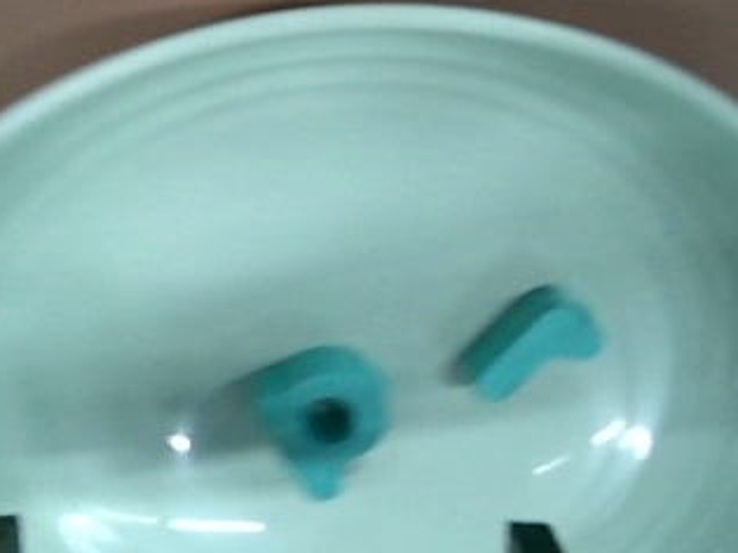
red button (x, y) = not found
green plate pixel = (x=48, y=242)
